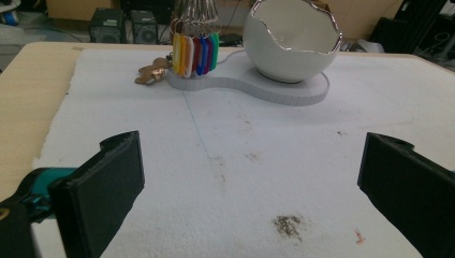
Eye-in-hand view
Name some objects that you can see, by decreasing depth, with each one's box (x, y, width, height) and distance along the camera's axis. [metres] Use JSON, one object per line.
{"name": "cardboard box", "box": [323, 0, 80, 40], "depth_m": 2.593}
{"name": "black speaker", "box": [131, 11, 29, 33], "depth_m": 1.492}
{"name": "black speaker", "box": [89, 8, 38, 35], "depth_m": 1.300}
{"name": "white ceramic bowl", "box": [243, 0, 99, 83], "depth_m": 0.377}
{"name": "gray curved tray", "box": [166, 52, 163, 54], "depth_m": 0.337}
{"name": "colorful key tag", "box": [196, 37, 12, 38], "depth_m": 0.284}
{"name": "colorful key tag", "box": [210, 33, 9, 38], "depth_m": 0.280}
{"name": "colorful key tag", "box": [204, 37, 8, 37], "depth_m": 0.275}
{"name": "colorful key tag", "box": [173, 33, 7, 41], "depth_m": 0.267}
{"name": "colorful key tag", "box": [192, 37, 10, 35], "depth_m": 0.264}
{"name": "colorful key tag", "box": [178, 34, 9, 42], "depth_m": 0.263}
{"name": "colorful key tag", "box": [184, 37, 10, 41], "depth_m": 0.260}

